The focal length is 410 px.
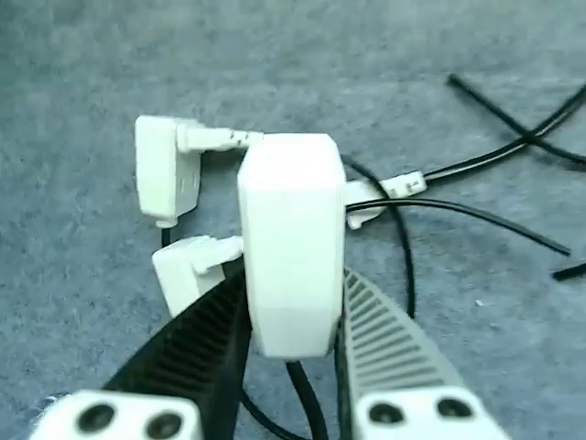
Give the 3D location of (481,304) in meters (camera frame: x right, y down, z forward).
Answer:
(0.088, 0.039, 0.194)

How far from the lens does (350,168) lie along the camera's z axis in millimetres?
196

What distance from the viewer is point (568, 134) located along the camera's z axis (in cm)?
17.2

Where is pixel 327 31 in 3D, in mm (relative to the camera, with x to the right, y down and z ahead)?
(15, -85, 187)

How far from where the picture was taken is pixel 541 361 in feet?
0.632

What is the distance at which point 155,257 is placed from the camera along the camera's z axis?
0.199 metres

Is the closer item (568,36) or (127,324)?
(568,36)

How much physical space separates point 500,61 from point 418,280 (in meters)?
0.101

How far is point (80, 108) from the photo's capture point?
0.224m

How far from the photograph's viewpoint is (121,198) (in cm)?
23.0

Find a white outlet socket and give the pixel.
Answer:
[291, 220]

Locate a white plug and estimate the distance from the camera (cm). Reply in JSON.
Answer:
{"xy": [217, 139], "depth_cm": 18.6}

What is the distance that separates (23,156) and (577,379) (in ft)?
1.022

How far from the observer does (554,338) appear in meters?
0.189

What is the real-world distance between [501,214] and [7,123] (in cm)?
26.7

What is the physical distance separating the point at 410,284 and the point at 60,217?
7.83 inches

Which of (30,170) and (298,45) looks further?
(30,170)

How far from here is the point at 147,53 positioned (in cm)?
20.9

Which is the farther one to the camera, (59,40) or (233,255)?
(59,40)
